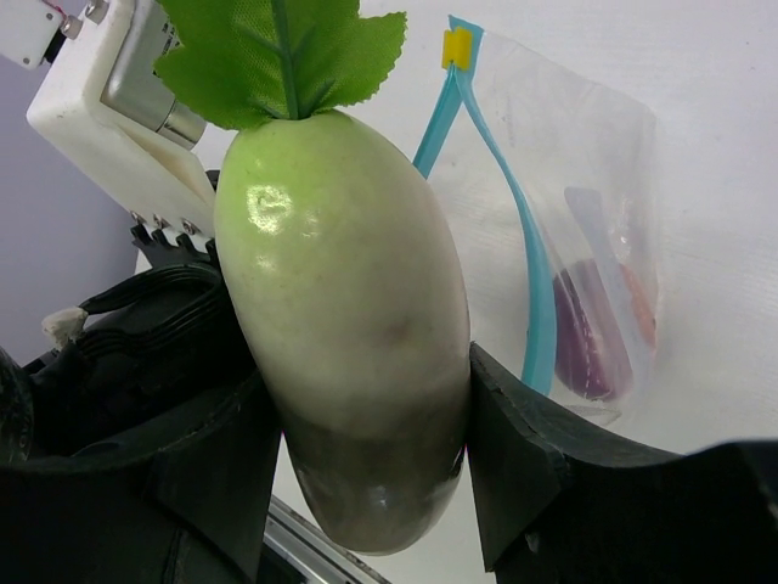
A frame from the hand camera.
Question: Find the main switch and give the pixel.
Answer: I can't find the main switch in this picture.

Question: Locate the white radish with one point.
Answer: 340,304

